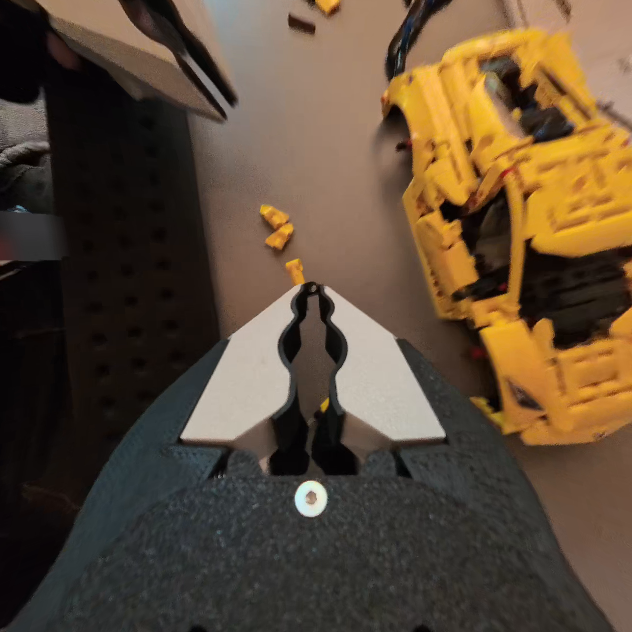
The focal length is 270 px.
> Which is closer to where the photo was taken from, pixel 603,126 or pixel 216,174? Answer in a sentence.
Comparing how far pixel 603,126 and pixel 216,174 are from the camera, the nearer is pixel 603,126.
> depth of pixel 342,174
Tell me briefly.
The photo places pixel 342,174 at a depth of 212 mm.
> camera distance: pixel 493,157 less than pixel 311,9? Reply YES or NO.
YES
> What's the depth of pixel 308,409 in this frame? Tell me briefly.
The camera sees pixel 308,409 at a depth of 193 mm.
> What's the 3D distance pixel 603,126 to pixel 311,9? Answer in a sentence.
Pixel 311,9 lies at a distance from pixel 603,126 of about 241 mm.
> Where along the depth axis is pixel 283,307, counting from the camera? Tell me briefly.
Pixel 283,307 sits 114 mm from the camera.
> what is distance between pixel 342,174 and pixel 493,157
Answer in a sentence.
Measured point to point, pixel 342,174 and pixel 493,157 are 104 mm apart.
